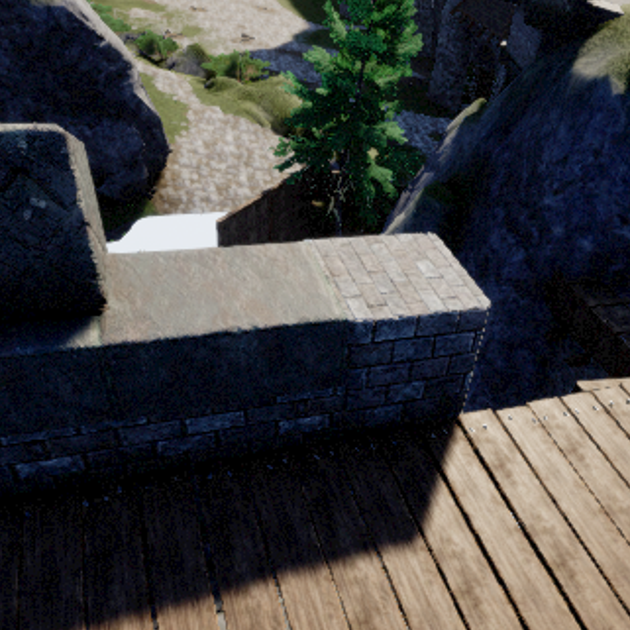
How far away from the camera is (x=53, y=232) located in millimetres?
3419

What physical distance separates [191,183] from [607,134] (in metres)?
16.3

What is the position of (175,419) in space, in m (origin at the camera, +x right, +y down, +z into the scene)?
(-0.82, 0.65, 3.91)

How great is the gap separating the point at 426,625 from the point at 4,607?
220 cm

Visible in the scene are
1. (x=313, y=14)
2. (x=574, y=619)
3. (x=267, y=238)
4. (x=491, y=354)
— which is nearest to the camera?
(x=574, y=619)

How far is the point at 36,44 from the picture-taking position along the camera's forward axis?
20.1 metres

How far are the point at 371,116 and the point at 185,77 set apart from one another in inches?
572

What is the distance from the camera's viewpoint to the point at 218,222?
71.5 ft

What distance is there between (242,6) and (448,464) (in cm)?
5695

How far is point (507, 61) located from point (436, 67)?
2211 cm

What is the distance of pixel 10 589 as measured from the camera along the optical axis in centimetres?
340

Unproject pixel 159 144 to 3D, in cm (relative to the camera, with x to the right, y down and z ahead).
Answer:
(-524, -577, 2501)

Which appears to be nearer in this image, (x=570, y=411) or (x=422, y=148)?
(x=570, y=411)

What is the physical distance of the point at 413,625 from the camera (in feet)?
10.5

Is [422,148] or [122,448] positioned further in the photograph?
[422,148]

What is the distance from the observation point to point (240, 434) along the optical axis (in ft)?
13.5

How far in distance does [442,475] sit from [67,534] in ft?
7.64

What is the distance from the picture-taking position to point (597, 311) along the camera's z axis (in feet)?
43.7

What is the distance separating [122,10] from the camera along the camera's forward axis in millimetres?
50357

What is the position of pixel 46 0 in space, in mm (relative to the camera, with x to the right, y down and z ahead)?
(-6872, -8041, 19883)

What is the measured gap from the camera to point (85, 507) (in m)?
3.86

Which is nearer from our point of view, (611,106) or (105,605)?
(105,605)

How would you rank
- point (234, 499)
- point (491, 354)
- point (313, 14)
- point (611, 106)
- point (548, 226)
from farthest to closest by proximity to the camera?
point (313, 14) → point (491, 354) → point (548, 226) → point (611, 106) → point (234, 499)
